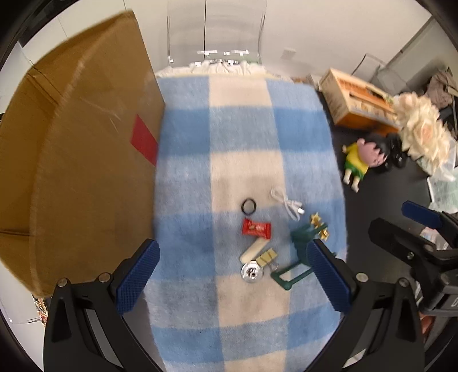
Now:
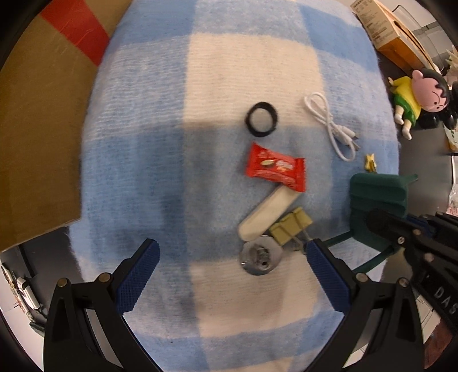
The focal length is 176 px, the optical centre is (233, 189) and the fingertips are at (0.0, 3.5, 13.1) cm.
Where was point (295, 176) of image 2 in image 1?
[266, 232]
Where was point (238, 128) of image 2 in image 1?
[238, 211]
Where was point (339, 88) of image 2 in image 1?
[295, 176]
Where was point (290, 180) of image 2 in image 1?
[263, 234]
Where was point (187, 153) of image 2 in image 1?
[215, 224]
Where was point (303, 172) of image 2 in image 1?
[270, 230]
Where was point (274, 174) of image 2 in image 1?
[255, 232]
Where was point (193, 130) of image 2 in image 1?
[216, 212]
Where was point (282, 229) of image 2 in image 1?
[262, 258]
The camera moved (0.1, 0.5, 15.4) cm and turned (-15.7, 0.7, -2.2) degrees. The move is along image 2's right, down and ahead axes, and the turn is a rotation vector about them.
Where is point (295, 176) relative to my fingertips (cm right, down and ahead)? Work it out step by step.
Match in image 1: (266, 232)
Lens distortion: small
Without the rotation = (266, 232) rotated by (15.7, -0.7, 2.2) degrees = (262, 184)
Parallax in x = 262 - 295 = -33 px
Pixels from centre = 262 - 233 = 29 px
Depth = (focal length × move right - pixels from centre × move ahead) / parallax = (176 × 0.1 - 29 × 15.4) / (-33) = (17.6 - 446.6) / (-33) = -429 / (-33) = 13.0 cm
Right of the camera ≈ 4.9 cm
Down from the camera ≈ -1.0 cm
Offset = (right, down, depth) - fingertips = (4.9, -1.0, 13.0) - (0.0, 3.5, 13.1) = (4.9, -4.5, -0.1) cm
Between the fingers? no
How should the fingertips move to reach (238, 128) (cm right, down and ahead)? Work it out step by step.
Match in image 1: (238, 211)
Lens distortion: too large to triangulate
Depth by eye ≈ 12.8 cm
Right of the camera ≈ 0.4 cm
Down from the camera ≈ -4.6 cm
Offset = (right, down, depth) - fingertips = (0.4, -4.6, 12.8) - (0.0, 3.5, 13.1) = (0.4, -8.1, -0.3) cm
Between the fingers? no
